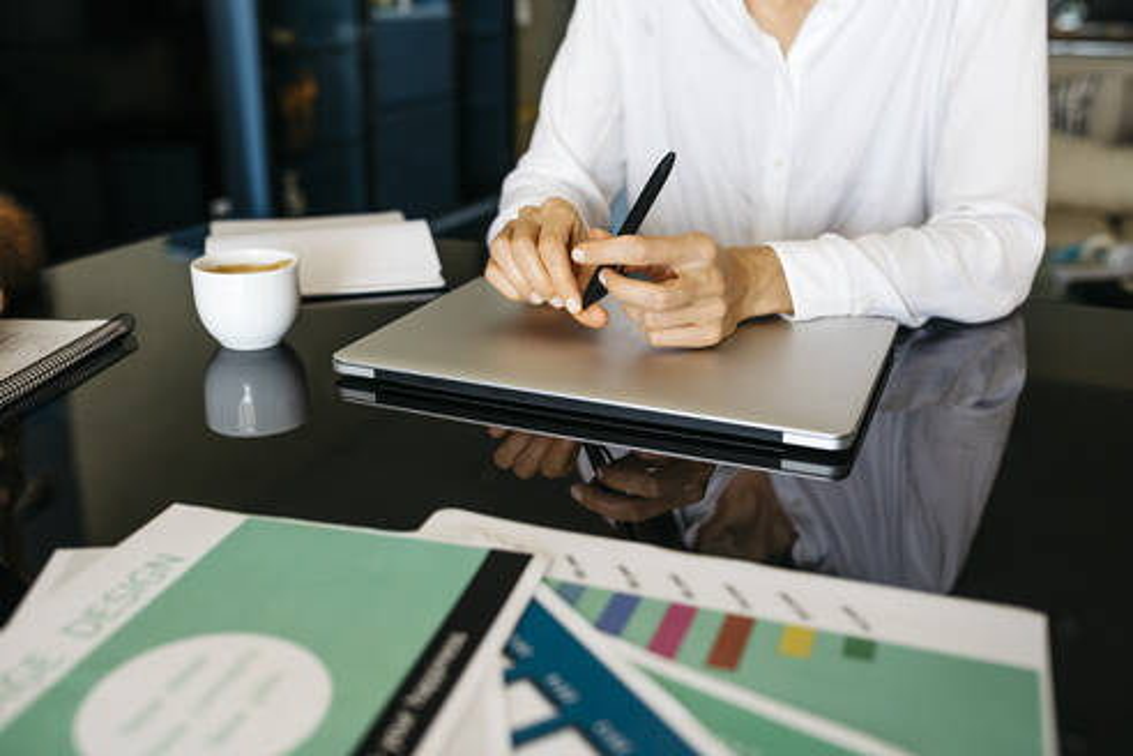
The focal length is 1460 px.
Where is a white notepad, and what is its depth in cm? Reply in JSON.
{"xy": [344, 252], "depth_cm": 110.9}
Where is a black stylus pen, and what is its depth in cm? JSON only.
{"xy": [634, 222], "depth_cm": 92.3}
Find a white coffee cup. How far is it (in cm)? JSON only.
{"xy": [247, 296], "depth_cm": 90.4}
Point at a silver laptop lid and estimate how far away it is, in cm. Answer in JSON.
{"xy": [639, 372], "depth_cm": 83.2}
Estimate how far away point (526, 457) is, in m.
0.78
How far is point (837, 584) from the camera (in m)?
0.66
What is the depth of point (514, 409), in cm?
83.1
